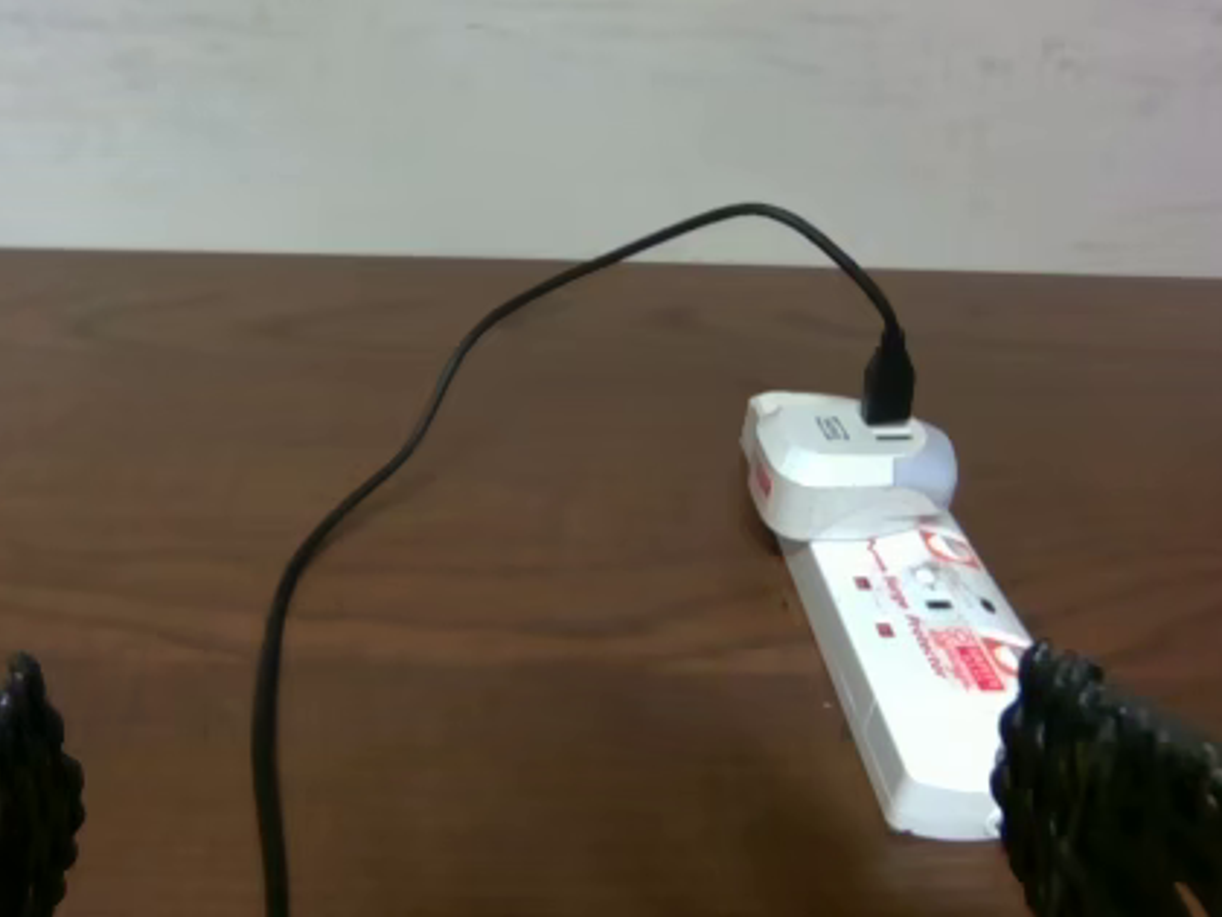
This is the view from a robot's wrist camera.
### Would you say the socket is wider than 3.4 centimeters?
yes

### Give me the longest visible dimension of the socket. Round it.
10 centimeters

### Camera distance of the socket? Round it.
30 centimeters

